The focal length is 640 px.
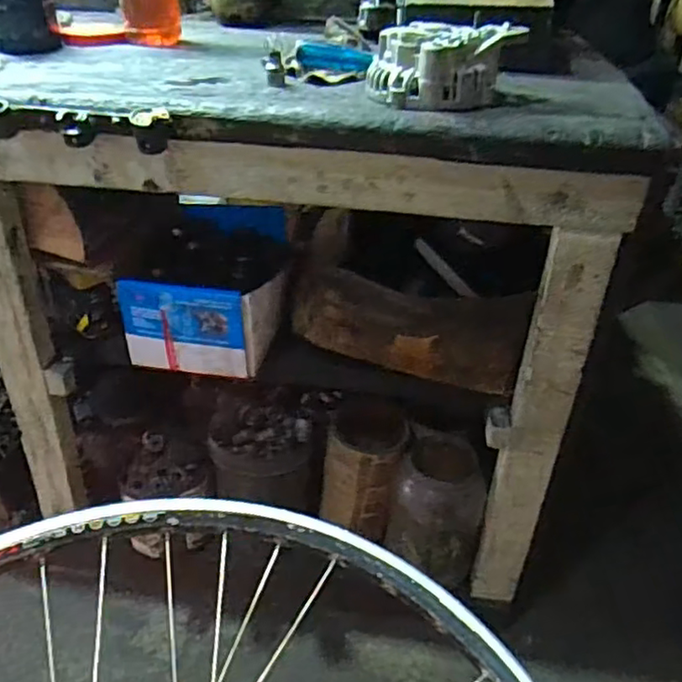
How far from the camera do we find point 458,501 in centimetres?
96.0

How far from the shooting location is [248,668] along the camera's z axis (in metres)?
1.050

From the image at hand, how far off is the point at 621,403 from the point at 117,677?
3.455 feet

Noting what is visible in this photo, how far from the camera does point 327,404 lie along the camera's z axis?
107.4cm

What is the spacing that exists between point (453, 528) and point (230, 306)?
0.479m

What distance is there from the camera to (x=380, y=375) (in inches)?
41.18

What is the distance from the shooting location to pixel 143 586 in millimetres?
1062

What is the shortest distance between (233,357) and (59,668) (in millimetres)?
581

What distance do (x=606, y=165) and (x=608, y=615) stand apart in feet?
2.782

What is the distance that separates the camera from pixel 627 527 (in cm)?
122.3

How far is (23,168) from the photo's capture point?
74.0cm

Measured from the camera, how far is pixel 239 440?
100.7 cm

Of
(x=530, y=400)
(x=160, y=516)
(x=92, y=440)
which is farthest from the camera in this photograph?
(x=92, y=440)

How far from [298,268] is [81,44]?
1.429 ft

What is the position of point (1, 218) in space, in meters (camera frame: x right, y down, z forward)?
(-0.417, -0.150, 0.783)

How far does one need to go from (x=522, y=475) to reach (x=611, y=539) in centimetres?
46.9

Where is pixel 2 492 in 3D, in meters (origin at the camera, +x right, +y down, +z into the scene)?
(-0.574, 0.257, 1.078)

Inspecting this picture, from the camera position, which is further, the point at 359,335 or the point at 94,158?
the point at 359,335

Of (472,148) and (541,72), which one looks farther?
(541,72)

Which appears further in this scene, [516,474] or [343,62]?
[516,474]

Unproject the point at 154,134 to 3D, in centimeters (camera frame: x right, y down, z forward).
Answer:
(-19.2, -21.2, 65.5)

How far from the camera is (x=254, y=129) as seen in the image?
0.665 metres

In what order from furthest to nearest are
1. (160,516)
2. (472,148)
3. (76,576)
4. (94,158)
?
(76,576)
(94,158)
(472,148)
(160,516)
